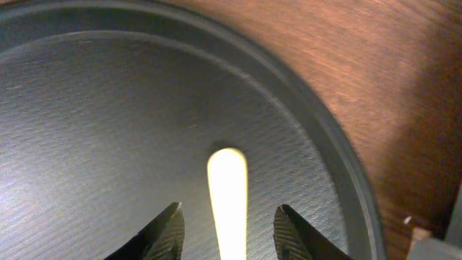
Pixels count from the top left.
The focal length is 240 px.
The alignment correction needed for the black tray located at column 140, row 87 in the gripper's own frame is 2.4 inches left and 1.2 inches up.
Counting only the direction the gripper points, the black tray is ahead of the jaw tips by 3.4 inches.
